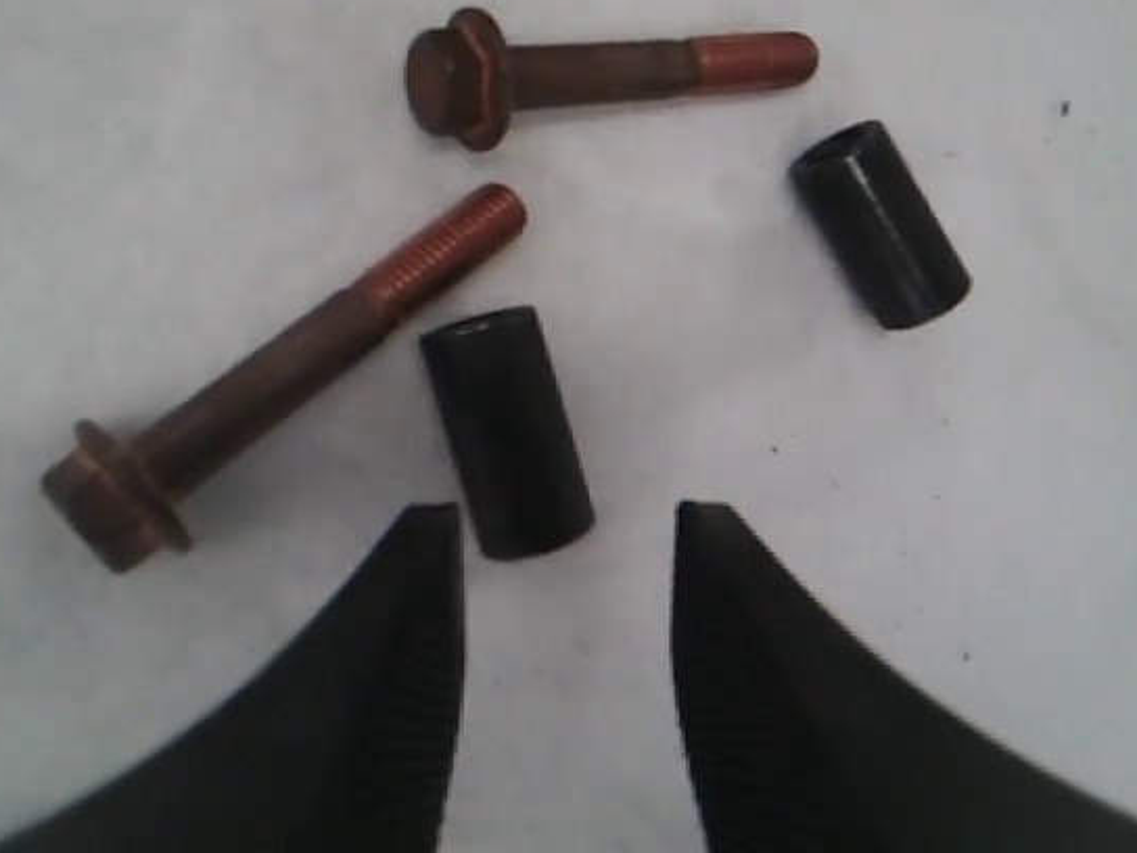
how long the short black cylindrical sleeve at (506, 433) is? Round it.
Answer: close to 3 cm
At what distance from the camera does the short black cylindrical sleeve at (506, 433) appear? Round it.
Answer: Estimated at 14 cm.
Verify: width of the short black cylindrical sleeve at (506, 433) > 0.7 cm?
Answer: yes
